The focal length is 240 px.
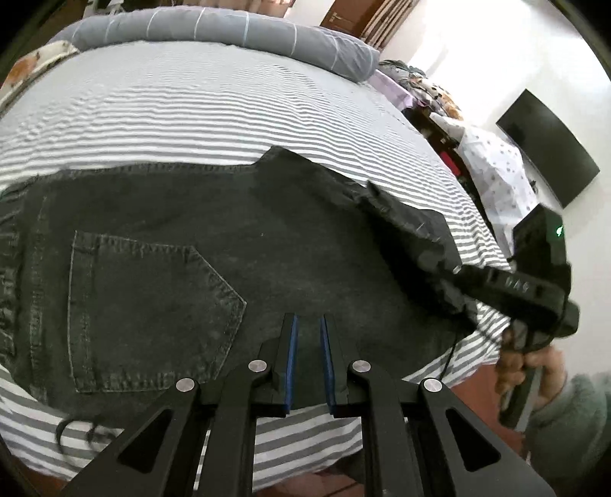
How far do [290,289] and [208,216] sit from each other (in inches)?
3.89

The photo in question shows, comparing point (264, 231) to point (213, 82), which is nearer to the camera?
point (264, 231)

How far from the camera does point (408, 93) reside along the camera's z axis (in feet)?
5.215

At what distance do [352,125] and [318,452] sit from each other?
578 mm

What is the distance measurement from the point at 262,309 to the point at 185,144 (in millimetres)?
212

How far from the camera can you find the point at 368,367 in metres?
0.076

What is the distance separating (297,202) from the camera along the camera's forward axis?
25.1 cm

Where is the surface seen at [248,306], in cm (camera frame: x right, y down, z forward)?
(-4.5, 3.8, 17.8)

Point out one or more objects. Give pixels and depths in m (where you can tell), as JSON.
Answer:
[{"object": "grey bolster", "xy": [228, 30]}, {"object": "grey-and-white striped bed", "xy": [190, 107], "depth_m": 0.270}, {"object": "back pocket", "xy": [152, 317], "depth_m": 0.138}, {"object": "wall TV", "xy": [550, 152]}]

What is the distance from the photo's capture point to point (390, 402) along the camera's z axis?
2.28 inches

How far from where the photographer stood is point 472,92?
1.422m

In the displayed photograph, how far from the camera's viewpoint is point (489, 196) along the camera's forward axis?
1176mm

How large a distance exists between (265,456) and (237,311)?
0.406 feet

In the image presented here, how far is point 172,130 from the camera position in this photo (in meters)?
0.231

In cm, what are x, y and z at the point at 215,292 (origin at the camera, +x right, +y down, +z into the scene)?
(-7.0, 2.7, 17.1)

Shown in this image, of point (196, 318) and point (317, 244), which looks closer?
point (196, 318)

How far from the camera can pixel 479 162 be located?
1186mm
